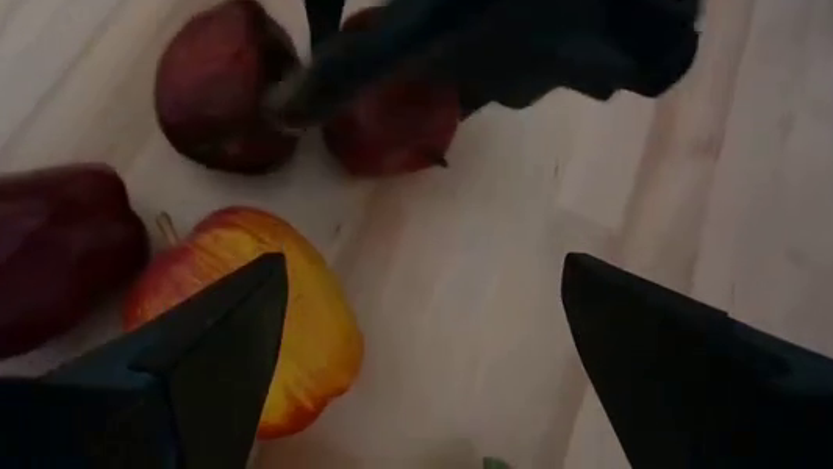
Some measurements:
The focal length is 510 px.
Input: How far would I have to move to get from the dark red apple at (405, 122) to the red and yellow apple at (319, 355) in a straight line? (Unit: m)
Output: Around 0.101 m
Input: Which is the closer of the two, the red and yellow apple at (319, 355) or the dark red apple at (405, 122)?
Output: The red and yellow apple
